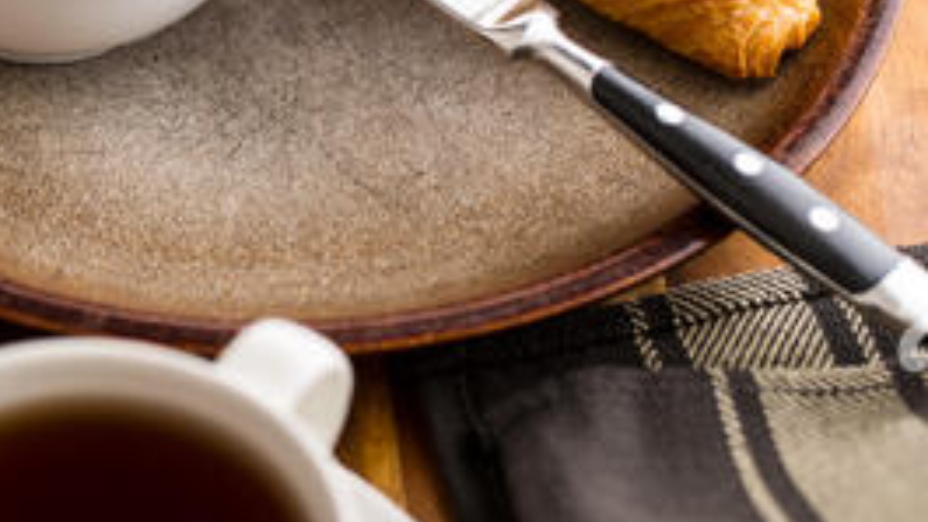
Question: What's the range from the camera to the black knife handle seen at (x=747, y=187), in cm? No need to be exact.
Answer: 51

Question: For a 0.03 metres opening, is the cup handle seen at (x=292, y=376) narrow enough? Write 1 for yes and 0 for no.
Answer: 1

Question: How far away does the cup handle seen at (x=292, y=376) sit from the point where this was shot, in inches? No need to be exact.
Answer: 18

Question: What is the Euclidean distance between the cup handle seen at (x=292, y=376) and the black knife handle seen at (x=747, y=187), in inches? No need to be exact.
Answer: 4

